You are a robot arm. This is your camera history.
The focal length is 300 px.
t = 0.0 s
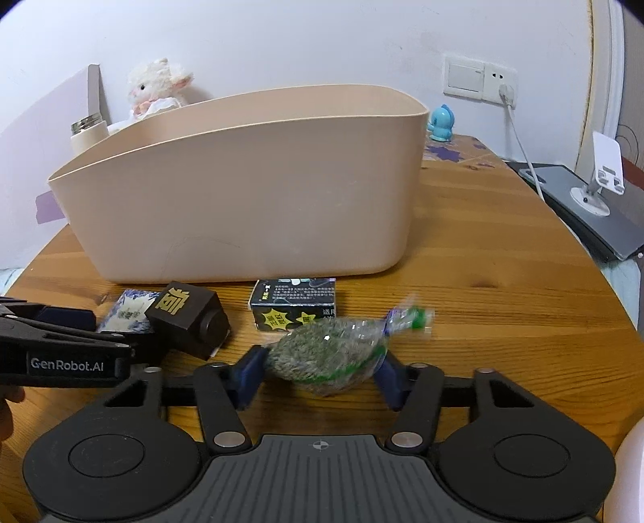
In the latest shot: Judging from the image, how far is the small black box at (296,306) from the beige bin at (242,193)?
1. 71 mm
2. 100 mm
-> 1. 71 mm
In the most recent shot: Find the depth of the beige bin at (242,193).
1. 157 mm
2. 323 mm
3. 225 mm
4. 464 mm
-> 1. 157 mm
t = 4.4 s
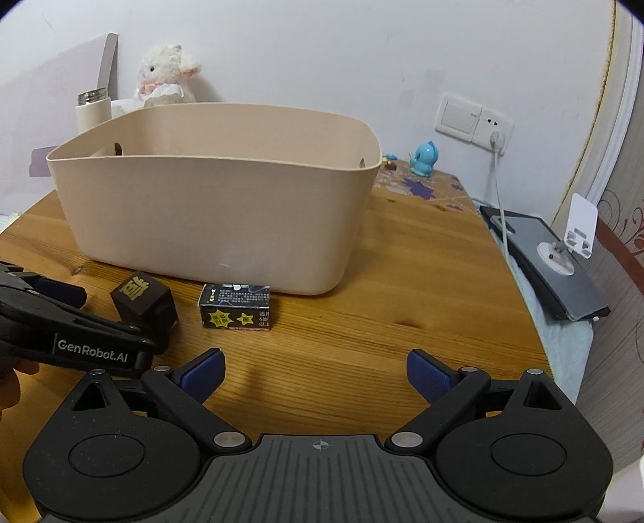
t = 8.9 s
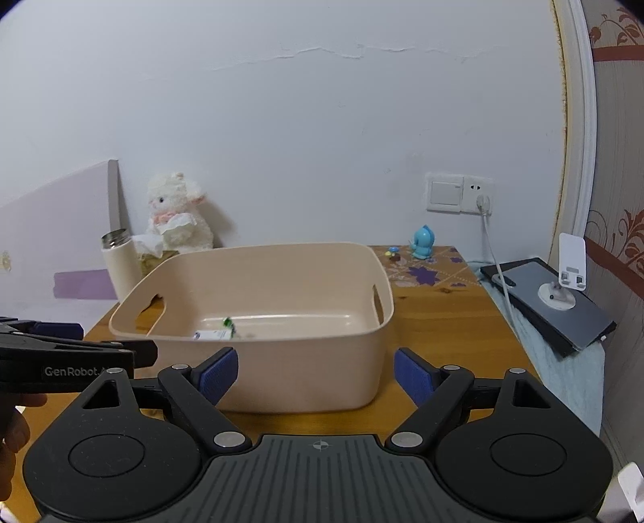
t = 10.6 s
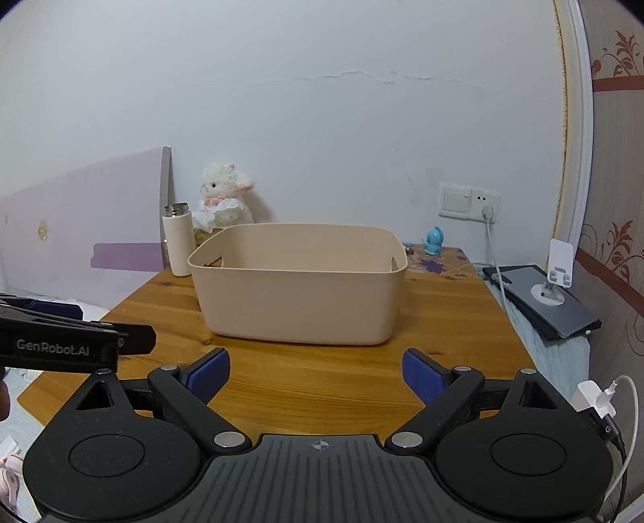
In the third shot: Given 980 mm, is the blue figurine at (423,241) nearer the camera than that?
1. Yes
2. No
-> 1. Yes
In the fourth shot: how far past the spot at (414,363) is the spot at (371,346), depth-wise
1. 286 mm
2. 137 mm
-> 1. 286 mm
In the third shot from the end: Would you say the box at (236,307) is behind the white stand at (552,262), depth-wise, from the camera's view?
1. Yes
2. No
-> 2. No
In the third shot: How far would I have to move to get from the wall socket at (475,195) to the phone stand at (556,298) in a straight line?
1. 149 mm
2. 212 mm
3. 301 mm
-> 3. 301 mm
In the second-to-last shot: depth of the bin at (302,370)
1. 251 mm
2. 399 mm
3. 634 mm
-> 1. 251 mm
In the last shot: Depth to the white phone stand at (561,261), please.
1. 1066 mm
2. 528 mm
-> 2. 528 mm
